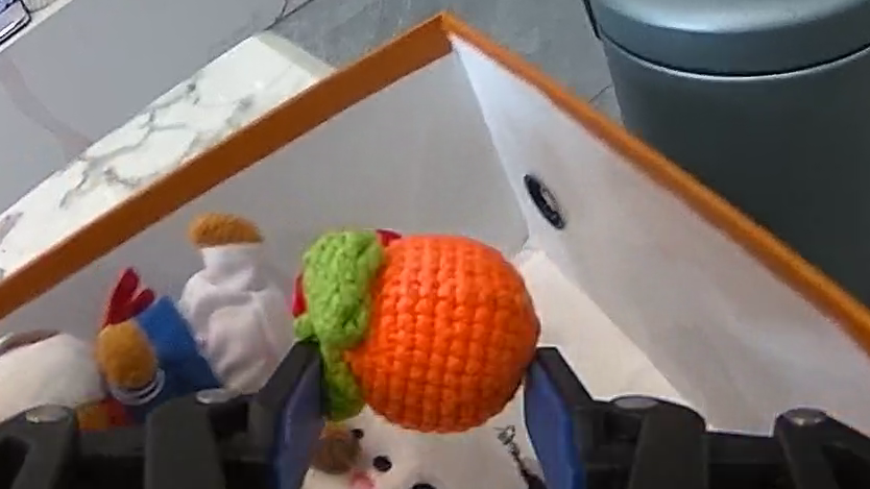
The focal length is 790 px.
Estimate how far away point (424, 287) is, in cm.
13.4
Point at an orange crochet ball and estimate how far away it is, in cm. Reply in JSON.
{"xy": [444, 350], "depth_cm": 12.9}
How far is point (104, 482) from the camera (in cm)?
8.7
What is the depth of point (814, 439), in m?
0.085
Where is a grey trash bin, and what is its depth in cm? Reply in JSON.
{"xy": [752, 2], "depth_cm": 43.2}
